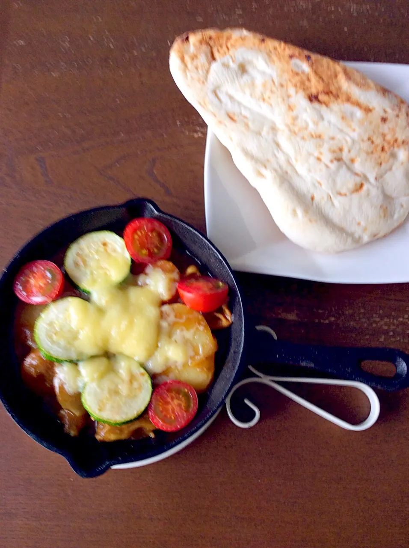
Query: Between the zucchini slice at <118, 393> and the cherry tomato half at <203, 293>, what's the distance?
Result: Around 7.7 centimeters.
Query: Camera distance of the baked curry dish at <120, 332>?
Result: 34.8 centimeters or so.
Query: How far do you reckon point <36, 198> is from the baked curry dish at <120, 332>?
Result: Around 13.1 centimeters, point to point.
